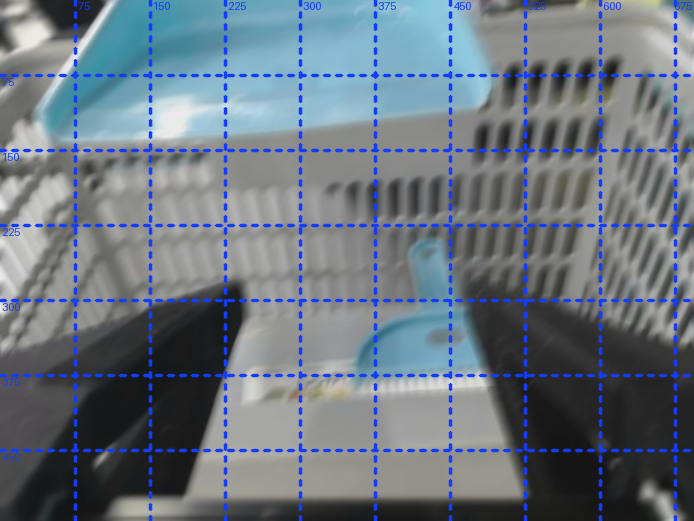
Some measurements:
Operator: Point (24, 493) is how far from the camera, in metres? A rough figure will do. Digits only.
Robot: 0.07
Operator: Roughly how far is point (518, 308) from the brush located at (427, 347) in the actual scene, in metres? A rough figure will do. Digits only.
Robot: 0.31
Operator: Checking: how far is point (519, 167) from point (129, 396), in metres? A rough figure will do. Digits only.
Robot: 0.42
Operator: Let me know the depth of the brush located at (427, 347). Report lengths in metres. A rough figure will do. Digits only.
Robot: 0.43
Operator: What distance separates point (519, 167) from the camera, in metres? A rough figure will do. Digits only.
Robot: 0.48
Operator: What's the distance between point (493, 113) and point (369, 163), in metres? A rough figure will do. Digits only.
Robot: 0.09
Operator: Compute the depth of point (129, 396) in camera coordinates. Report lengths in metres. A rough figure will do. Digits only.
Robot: 0.10
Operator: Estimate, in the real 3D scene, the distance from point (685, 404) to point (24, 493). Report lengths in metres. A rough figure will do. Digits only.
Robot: 0.07
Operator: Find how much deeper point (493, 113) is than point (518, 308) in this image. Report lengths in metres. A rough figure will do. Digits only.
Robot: 0.33
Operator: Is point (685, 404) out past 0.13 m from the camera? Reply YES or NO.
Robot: NO.
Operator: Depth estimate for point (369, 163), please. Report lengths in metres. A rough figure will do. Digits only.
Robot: 0.48
